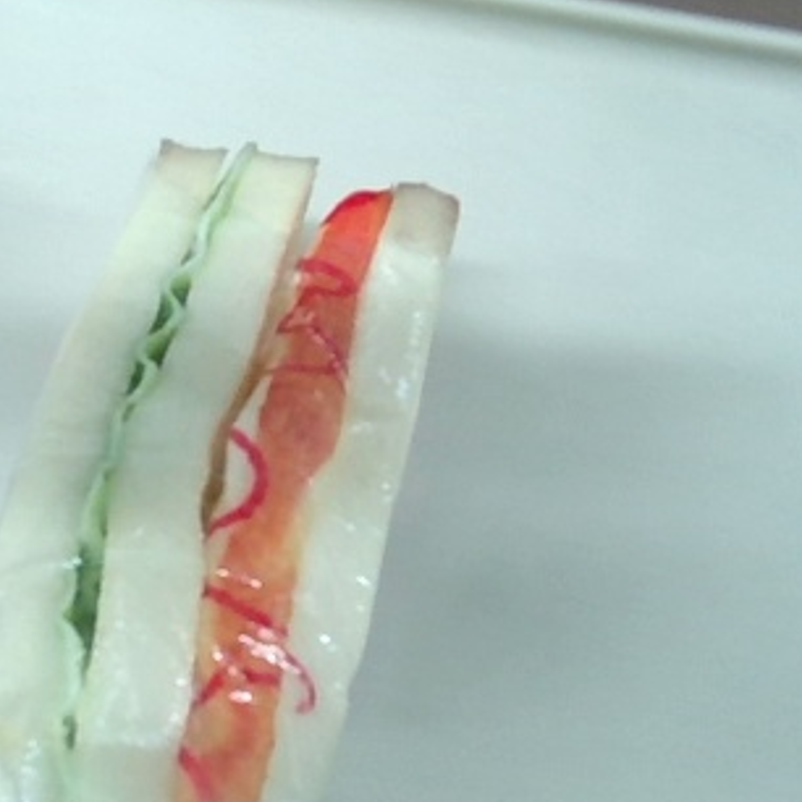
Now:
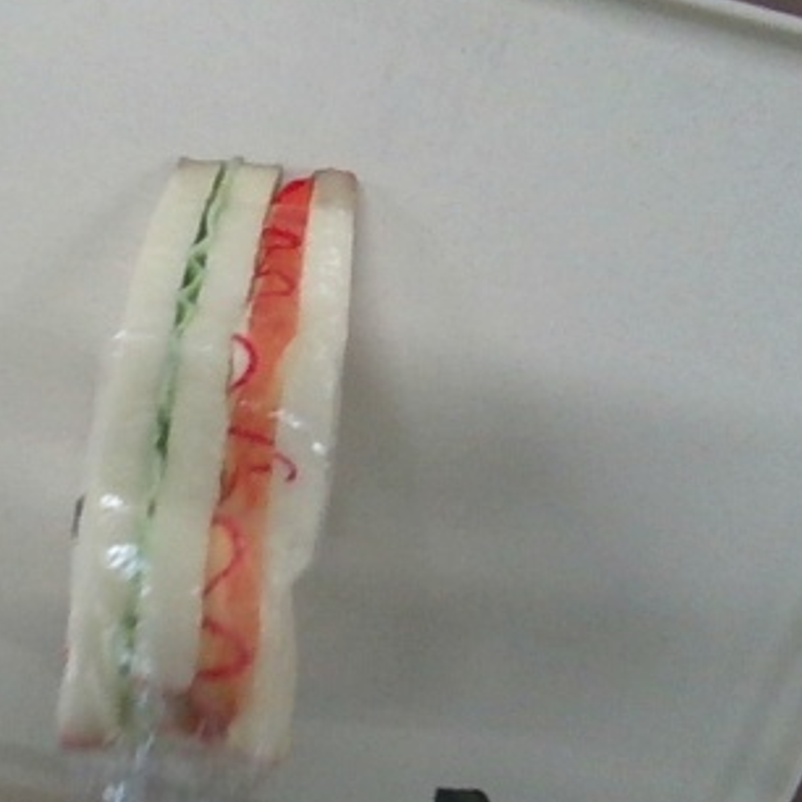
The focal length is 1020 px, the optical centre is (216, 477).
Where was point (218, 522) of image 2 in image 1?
moved
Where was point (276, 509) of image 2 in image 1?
moved
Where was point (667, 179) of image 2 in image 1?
out of view
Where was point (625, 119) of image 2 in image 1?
out of view
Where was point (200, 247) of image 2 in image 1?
moved
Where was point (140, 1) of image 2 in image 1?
[426, 132]
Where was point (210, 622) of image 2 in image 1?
moved
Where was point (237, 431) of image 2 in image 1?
moved
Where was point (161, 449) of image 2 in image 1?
moved
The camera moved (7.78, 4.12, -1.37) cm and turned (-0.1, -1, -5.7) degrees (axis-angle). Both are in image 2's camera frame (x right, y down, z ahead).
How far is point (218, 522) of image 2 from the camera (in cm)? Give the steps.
In image 1: it moved, so can't triangulate
Estimated depth ≈ 19.0 cm
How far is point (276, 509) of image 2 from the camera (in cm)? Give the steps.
In image 1: it moved, so can't triangulate
Estimated depth ≈ 19.3 cm
